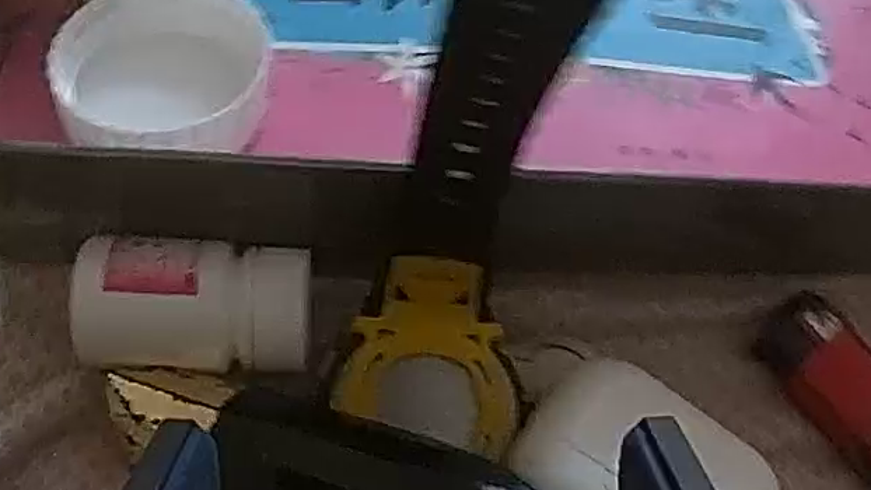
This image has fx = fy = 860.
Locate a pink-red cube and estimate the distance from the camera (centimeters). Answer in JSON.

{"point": null, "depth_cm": null}

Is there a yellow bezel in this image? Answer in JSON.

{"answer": true}

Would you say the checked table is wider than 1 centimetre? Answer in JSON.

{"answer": null}

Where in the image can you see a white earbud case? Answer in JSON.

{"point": [580, 447]}

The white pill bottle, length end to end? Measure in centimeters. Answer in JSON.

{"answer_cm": 4.7}

